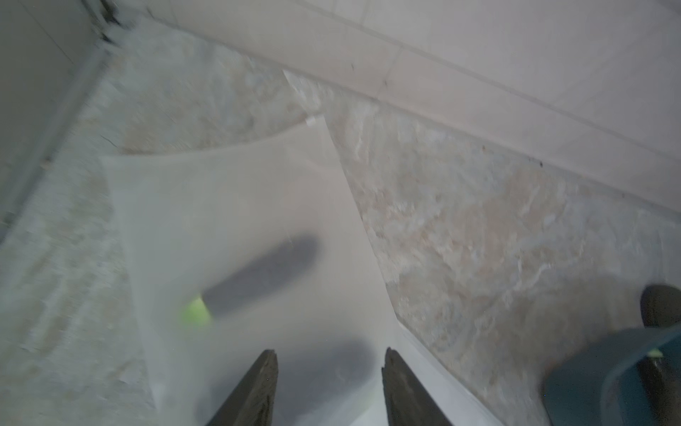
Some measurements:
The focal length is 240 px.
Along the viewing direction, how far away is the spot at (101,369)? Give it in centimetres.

20.9

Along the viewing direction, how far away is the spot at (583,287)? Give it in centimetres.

35.5

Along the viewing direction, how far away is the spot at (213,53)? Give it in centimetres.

30.7

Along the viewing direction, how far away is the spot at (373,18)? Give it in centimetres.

30.9

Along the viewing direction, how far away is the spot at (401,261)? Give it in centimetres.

29.9

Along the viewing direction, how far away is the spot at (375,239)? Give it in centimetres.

29.8

